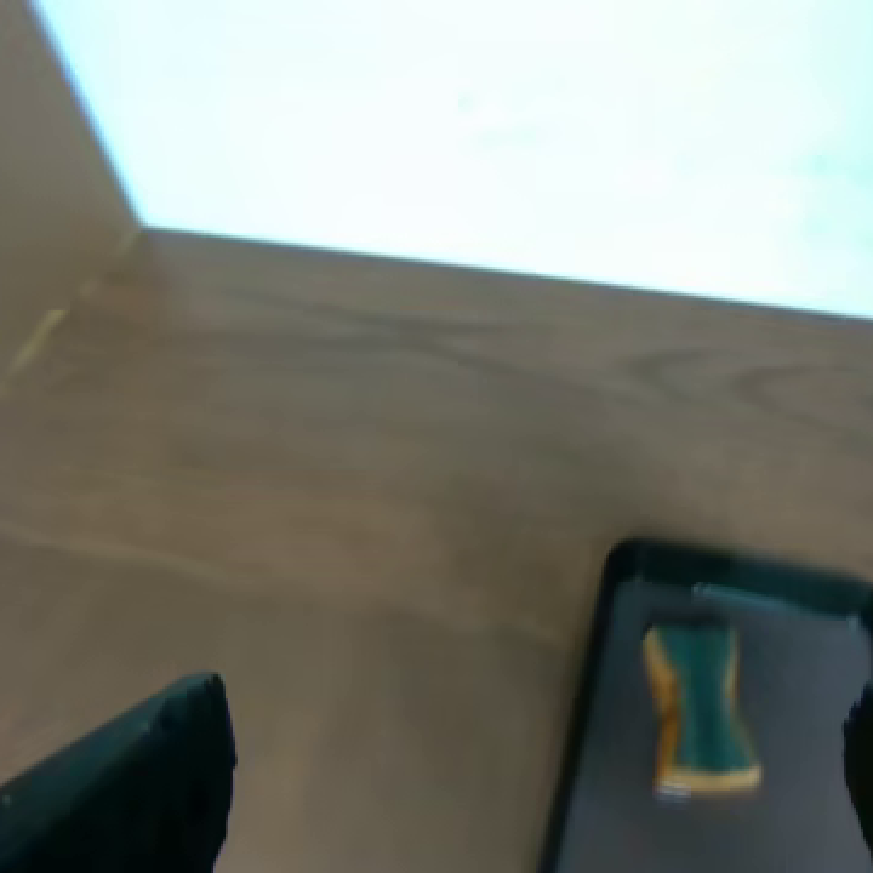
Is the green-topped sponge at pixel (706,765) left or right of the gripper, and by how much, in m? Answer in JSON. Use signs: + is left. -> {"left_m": -0.090}
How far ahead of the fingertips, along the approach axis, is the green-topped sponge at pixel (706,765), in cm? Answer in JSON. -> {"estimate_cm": 23.8}
